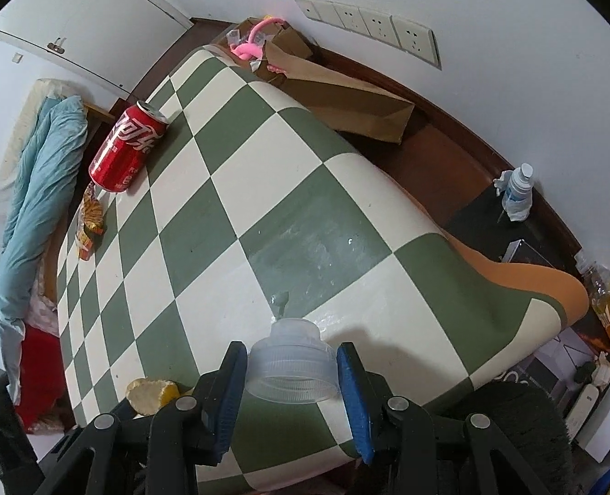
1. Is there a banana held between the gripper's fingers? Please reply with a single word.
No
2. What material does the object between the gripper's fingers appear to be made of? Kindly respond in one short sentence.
It appears to be made of translucent plastic.
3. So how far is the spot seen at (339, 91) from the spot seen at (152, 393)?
Around 56.3 cm
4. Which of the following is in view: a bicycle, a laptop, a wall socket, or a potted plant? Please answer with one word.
Socket
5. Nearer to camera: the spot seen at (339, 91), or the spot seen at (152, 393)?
The spot seen at (152, 393)
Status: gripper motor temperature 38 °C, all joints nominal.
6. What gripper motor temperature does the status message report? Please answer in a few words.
38 °C
